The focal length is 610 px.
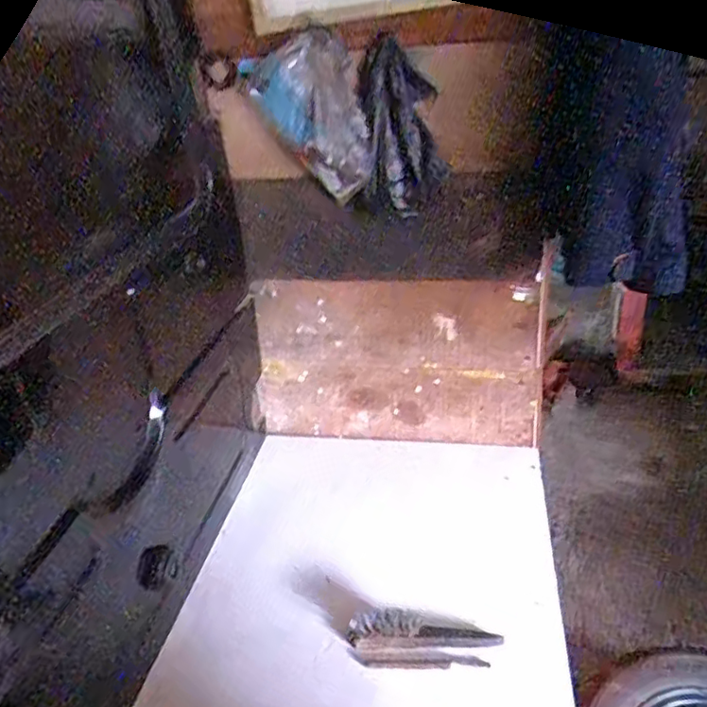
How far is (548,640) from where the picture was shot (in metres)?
0.807

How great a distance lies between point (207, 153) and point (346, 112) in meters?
0.256

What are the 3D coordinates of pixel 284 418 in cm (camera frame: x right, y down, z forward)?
(-14.0, 13.3, 123.9)

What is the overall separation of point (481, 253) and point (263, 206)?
0.399 metres

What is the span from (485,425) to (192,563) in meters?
0.588

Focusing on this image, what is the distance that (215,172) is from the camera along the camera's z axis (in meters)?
1.039

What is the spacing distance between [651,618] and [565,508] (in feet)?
1.101

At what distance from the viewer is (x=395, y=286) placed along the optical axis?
3.446 ft

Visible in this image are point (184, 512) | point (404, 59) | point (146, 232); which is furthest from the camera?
point (146, 232)

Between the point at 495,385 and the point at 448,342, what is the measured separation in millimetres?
127

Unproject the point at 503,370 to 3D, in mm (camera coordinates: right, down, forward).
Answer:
(274, 30, 1107)

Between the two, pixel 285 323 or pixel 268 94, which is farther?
pixel 285 323

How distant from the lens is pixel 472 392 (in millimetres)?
1139

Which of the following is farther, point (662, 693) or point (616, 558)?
point (616, 558)

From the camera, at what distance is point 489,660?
80.2 centimetres

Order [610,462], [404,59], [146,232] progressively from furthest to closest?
1. [610,462]
2. [146,232]
3. [404,59]

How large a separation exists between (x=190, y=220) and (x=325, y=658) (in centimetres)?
73.8

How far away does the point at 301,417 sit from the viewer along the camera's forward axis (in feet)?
4.042

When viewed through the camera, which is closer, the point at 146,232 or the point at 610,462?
the point at 146,232

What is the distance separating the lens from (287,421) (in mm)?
1241

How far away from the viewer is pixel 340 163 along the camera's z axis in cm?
92.1

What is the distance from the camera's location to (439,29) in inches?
27.38

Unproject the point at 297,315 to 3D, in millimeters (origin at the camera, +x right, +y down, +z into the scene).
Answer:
(-105, -71, 1125)
